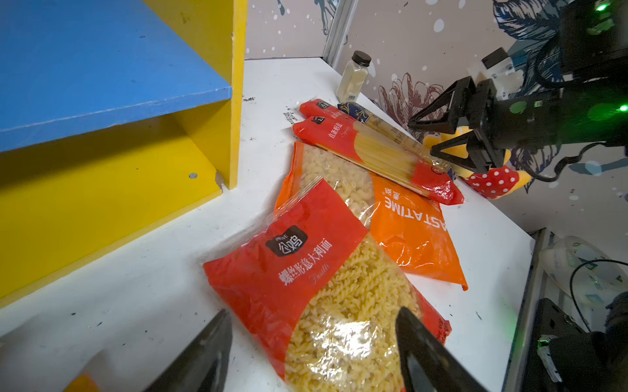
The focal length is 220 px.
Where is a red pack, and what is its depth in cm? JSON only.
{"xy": [315, 289], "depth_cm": 20.8}
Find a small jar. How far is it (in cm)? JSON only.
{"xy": [356, 72], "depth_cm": 50.0}
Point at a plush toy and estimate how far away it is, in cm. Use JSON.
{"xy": [496, 184], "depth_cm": 45.8}
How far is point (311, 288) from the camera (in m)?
0.208
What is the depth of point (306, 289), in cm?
20.7
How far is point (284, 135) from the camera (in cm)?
41.4
